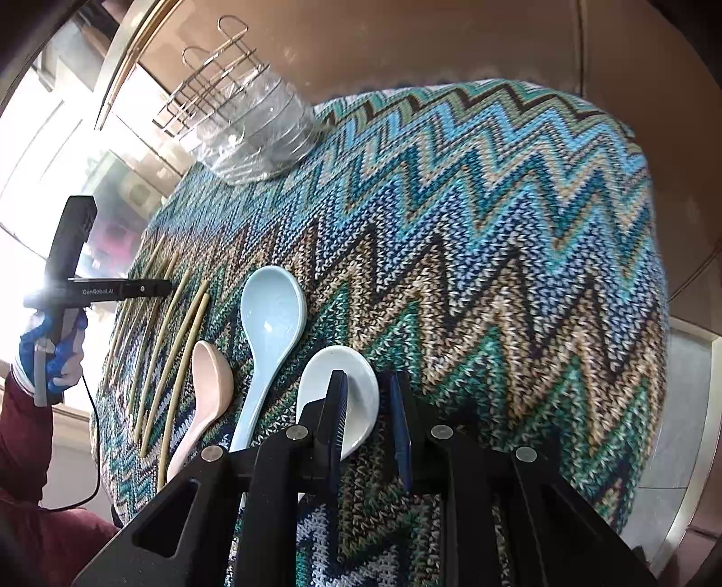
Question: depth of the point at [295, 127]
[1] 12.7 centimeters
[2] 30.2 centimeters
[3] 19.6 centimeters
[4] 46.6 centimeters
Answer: 3

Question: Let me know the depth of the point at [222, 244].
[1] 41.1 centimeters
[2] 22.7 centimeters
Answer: 2

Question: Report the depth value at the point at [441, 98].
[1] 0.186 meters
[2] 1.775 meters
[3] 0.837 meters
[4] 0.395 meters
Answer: 1

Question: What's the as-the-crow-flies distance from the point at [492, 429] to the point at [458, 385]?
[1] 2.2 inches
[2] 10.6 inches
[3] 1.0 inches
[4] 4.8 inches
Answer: 3

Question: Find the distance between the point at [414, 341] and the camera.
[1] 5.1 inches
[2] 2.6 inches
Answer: 1

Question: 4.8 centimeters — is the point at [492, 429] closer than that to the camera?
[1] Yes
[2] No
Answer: 2

